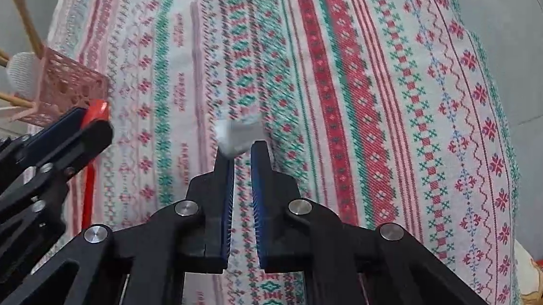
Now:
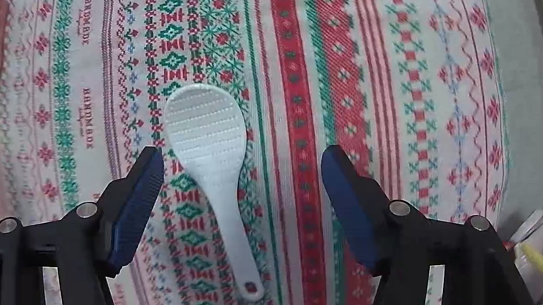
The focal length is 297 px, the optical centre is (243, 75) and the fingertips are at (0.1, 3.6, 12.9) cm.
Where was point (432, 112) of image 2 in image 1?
[436, 137]
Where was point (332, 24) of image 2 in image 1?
[357, 84]
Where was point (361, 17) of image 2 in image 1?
[376, 77]
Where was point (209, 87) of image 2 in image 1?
[275, 136]
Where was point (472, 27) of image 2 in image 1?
[463, 68]
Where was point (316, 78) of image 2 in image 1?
[348, 124]
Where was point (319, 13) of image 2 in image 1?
[347, 78]
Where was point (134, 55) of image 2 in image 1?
[221, 117]
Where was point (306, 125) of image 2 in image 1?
[343, 156]
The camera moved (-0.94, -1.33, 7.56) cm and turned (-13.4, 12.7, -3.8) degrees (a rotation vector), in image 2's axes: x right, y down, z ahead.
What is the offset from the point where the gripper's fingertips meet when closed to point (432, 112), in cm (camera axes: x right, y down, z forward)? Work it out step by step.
Match in image 1: (436, 137)
Lens distortion: too large to triangulate
Depth ≈ 14.2 cm
Right of the camera ≈ 10.7 cm
Down from the camera ≈ 2.1 cm
From the fingertips = (right, down, depth) - fingertips = (10.7, 2.1, 14.2) - (0.1, 3.6, 12.9) = (10.6, -1.5, 1.3) cm
Is that point where the fingertips would close? no
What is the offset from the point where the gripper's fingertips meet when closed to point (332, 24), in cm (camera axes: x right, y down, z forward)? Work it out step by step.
Match in image 1: (357, 84)
Lens distortion: too large to triangulate
Depth ≈ 15.9 cm
Right of the camera ≈ 4.9 cm
Down from the camera ≈ -2.9 cm
From the fingertips = (right, down, depth) - fingertips = (4.9, -2.9, 15.9) - (0.1, 3.6, 12.9) = (4.8, -6.5, 3.0) cm
Is that point where the fingertips would close? no
